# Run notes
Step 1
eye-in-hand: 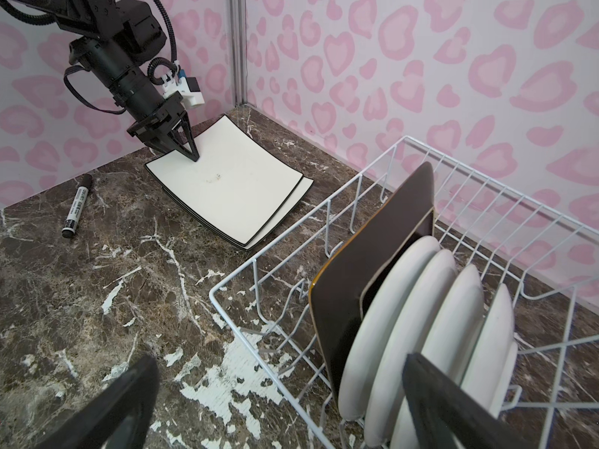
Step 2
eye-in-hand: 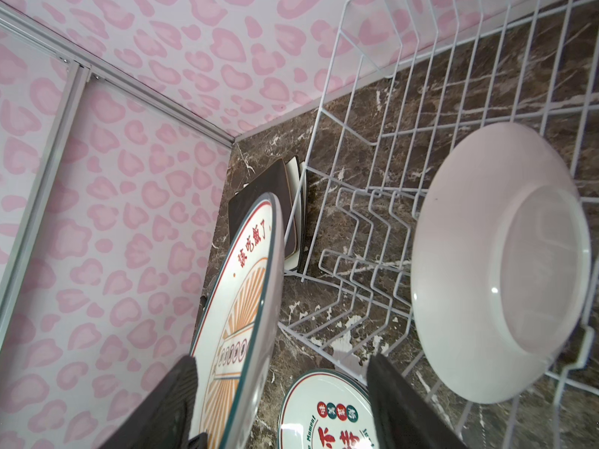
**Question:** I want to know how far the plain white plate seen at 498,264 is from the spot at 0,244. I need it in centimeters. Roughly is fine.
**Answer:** Approx. 78cm

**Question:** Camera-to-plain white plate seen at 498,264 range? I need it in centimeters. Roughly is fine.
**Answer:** Approx. 16cm

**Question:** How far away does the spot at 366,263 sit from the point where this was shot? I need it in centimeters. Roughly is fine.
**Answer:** Approx. 38cm

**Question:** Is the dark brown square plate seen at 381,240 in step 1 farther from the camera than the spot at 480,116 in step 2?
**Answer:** No

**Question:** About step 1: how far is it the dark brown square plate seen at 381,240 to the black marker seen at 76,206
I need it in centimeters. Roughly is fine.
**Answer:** Approx. 50cm

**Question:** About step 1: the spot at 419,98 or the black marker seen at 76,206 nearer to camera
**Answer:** The black marker seen at 76,206

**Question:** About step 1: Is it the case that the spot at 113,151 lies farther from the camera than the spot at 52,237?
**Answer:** Yes

